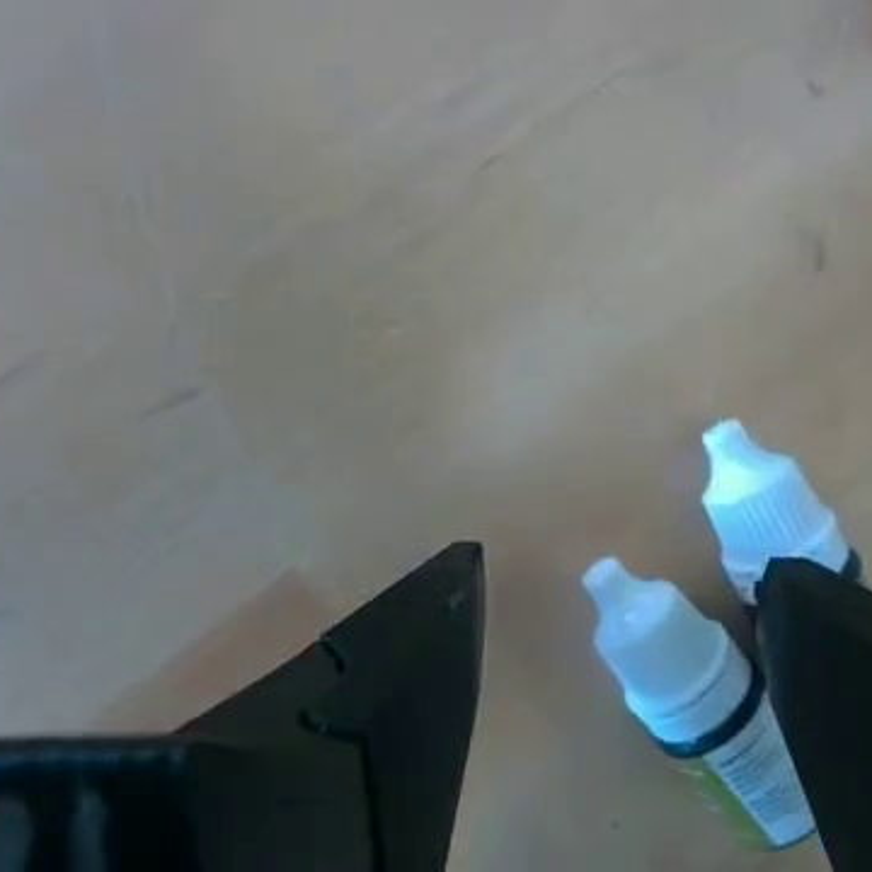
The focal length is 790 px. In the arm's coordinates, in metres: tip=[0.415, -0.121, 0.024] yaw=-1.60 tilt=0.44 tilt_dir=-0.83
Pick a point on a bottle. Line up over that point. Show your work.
Bottle: pixel (771, 519)
Where the gripper would land: (591, 561)
Error right in the image: about 0.024 m
Error up in the image: about 0.007 m
Image right, in the arm's axes = (cos(yaw), sin(yaw)) = (cos(-1.60), sin(-1.60)) = (-0.029, -1.000)
Image up, in the arm's axes = (-sin(yaw), cos(yaw)) = (1.000, -0.029)
Move = error right * image right + error up * image up = 0.024 * (-0.029, -1.000) + 0.007 * (1.000, -0.029) = (0.006, -0.024) m
Target = tip + move = (0.415, -0.121) + (0.006, -0.024) = (0.421, -0.145) m
Distance to move = sqrt(0.006^2 + (-0.024)^2) = 0.025 m
Lined up to begin with (within 0.02 m)? 0.025 >= 0.02, so no
